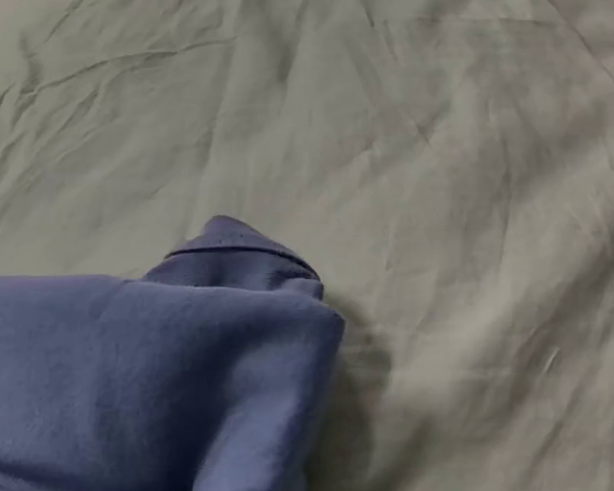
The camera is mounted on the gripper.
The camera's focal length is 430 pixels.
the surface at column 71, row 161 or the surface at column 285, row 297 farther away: surface at column 71, row 161
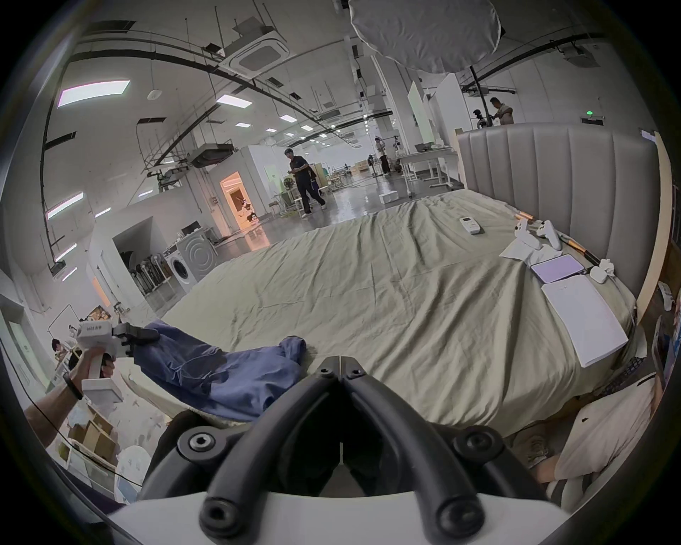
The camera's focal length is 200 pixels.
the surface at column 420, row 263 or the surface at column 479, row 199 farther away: surface at column 479, row 199
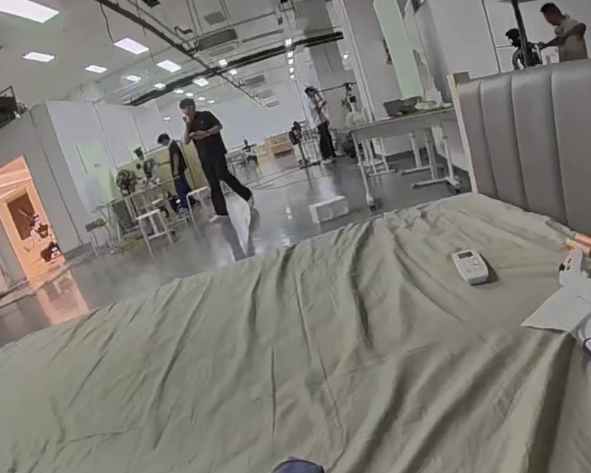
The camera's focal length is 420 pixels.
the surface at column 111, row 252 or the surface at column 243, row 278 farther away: surface at column 111, row 252
